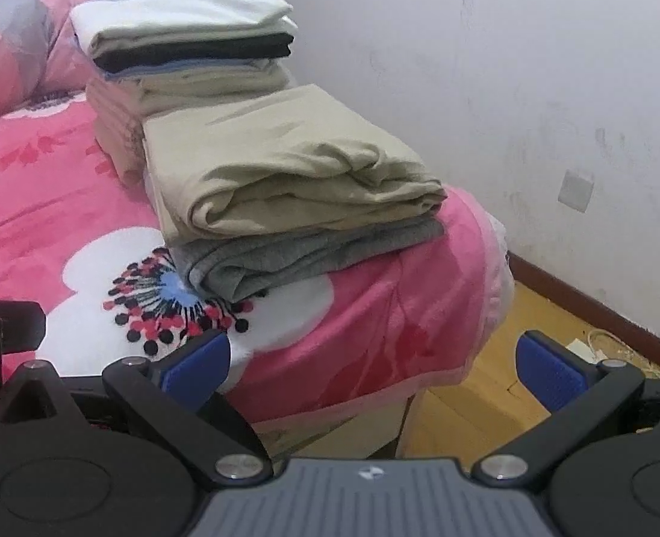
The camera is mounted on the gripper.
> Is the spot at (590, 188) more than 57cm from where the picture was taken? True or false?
True.
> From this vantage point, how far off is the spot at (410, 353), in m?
0.375m.
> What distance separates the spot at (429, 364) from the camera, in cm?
39.1cm.
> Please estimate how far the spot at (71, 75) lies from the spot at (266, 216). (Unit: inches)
34.3in.
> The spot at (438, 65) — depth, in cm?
121.9cm.
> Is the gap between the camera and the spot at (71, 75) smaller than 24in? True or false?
False.
